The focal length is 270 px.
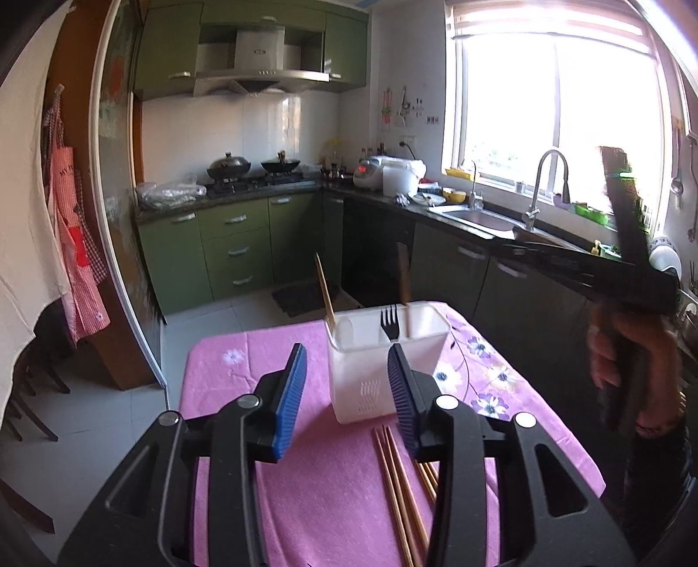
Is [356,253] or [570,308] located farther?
[356,253]

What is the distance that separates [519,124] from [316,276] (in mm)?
1836

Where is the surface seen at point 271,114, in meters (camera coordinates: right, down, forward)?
(-0.618, -1.418, 1.831)

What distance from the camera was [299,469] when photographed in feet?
0.931

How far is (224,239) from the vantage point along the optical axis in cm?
159.4

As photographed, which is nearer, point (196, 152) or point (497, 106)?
point (497, 106)

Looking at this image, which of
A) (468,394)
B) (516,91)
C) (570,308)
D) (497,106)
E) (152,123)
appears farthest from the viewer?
(152,123)

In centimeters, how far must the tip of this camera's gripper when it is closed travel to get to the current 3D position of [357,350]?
14.6

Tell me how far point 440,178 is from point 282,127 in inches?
53.58

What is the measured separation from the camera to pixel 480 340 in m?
0.510

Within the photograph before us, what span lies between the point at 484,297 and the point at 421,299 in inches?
14.59

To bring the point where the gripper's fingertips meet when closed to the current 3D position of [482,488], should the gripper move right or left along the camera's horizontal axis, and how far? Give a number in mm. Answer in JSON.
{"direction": "right", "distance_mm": 32}

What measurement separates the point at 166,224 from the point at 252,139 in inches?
39.87

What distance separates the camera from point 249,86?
4.710 feet

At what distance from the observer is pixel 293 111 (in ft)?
6.301

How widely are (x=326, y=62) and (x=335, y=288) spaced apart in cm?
178.2

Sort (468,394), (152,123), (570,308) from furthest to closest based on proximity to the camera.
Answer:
(152,123) → (570,308) → (468,394)

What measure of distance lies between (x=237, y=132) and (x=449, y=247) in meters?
1.802

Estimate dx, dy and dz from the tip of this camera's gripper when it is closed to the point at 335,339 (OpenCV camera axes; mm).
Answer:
(-12, 22, 152)

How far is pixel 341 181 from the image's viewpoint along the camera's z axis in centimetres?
187.1

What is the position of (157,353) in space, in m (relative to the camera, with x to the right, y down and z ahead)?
(-1.078, 0.386, 1.224)

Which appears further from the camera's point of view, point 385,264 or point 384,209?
point 385,264

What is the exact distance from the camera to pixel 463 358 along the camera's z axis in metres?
0.469

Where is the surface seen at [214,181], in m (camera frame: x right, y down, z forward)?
(-0.990, -0.786, 1.741)

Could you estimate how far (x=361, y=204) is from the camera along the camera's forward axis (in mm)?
1477

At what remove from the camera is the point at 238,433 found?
0.209 feet

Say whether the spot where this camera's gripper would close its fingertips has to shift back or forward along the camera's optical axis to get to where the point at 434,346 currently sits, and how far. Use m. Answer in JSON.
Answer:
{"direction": "forward", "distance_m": 0.172}
